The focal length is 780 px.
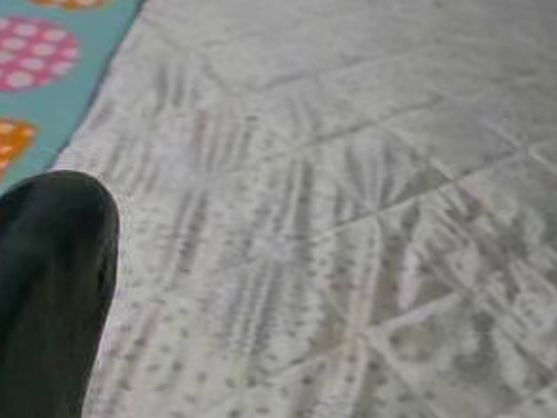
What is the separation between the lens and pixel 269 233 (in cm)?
58.6

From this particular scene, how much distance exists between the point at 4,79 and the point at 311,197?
29.7 cm

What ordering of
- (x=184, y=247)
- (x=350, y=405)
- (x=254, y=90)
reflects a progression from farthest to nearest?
(x=254, y=90)
(x=184, y=247)
(x=350, y=405)

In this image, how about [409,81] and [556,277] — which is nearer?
[556,277]

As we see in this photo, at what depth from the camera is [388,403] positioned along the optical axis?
0.483 metres

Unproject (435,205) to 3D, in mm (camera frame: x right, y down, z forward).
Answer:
(130, -3, 633)

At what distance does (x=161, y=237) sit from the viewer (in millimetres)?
572

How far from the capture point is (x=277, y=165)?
25.55 inches

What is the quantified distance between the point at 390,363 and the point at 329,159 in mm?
214

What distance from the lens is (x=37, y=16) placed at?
0.780 meters

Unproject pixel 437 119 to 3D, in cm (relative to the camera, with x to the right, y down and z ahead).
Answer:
(15.2, -8.5, 73.0)

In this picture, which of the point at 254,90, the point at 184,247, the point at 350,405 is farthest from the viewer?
the point at 254,90

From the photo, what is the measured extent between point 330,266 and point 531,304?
0.487ft

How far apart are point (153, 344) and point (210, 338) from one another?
36 millimetres

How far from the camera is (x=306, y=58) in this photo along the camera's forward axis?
0.783m

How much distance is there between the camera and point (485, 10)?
36.13 inches

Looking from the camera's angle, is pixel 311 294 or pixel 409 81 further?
pixel 409 81

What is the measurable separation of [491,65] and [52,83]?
44.7 cm

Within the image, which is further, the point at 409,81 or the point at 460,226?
the point at 409,81

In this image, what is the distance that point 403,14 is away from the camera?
0.882m

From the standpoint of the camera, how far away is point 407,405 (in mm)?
483

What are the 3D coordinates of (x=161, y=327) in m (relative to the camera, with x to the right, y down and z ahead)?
(-0.074, 0.076, 0.509)

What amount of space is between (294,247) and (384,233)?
7.3cm
